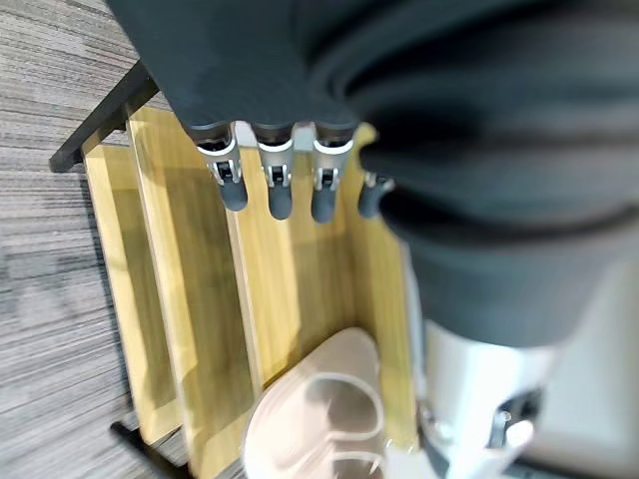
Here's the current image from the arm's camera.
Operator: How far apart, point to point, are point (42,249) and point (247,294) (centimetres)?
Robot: 46.0 cm
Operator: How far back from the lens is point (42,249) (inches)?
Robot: 21.1 in
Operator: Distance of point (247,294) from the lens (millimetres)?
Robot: 327 mm
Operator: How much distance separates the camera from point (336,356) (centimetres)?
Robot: 38.2 cm
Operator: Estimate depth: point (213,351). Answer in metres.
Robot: 0.476 m
